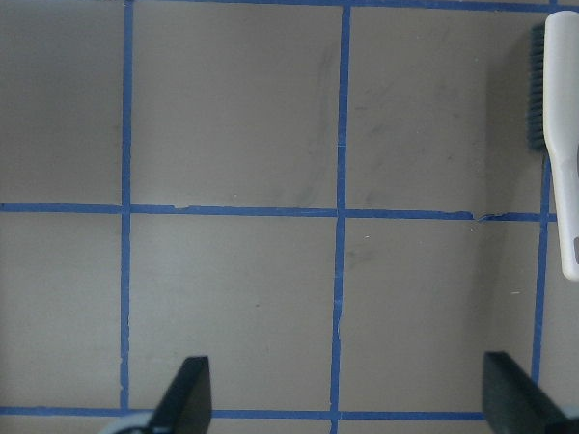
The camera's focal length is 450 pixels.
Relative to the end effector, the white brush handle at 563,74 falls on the right.
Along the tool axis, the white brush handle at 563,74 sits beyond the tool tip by 0.315 m.
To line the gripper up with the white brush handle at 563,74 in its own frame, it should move 0.242 m to the right and 0.158 m up.
